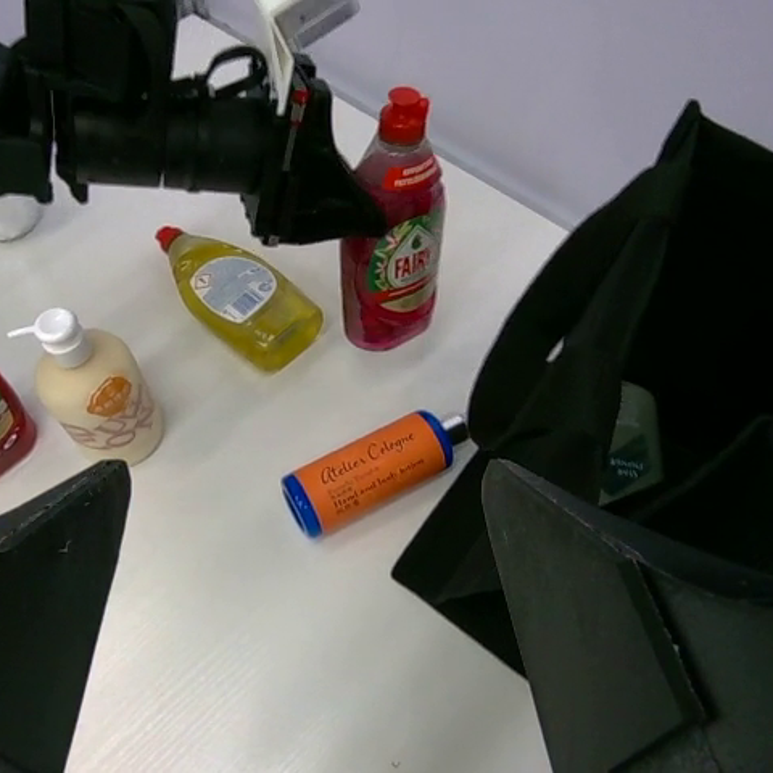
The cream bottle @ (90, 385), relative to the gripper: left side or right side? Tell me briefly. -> From what I can see, left.
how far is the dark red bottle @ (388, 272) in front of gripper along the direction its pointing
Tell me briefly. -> About 28.4 cm along the axis.
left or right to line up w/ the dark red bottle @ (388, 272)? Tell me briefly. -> Right, no doubt.
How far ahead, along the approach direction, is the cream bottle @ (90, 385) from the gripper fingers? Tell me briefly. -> 22.2 cm along the approach axis.
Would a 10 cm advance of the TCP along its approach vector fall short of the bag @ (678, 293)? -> yes
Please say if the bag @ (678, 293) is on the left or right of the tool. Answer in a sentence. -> I'd say right.
